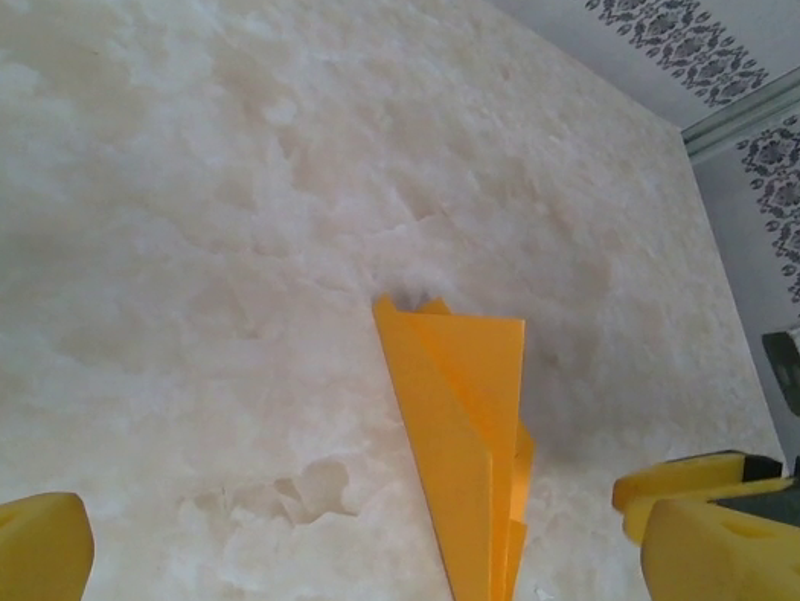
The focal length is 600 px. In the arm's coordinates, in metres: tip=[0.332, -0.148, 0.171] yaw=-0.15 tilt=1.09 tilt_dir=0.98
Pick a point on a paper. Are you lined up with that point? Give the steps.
Paper: pixel (454, 365)
Spot straight below the gripper: (74, 570)
Offset right in the image ~ 0.148 m
Offset up in the image ~ 0.100 m
Image right, in the arm's axes = (cos(yaw), sin(yaw)) = (cos(-0.15), sin(-0.15)) = (0.989, -0.149)
Image up, in the arm's axes = (-sin(yaw), cos(yaw)) = (0.149, 0.989)
Move = offset right * image right + offset up * image up = 0.148 * (0.989, -0.149) + 0.100 * (0.149, 0.989) = (0.161, 0.077) m
New position = tip + move = (0.332, -0.148) + (0.161, 0.077) = (0.493, -0.071) m
Length of the move = sqrt(0.161**2 + 0.077**2) = 0.178 m
Lined up (within 0.02 m)? 0.178 >= 0.02, so no
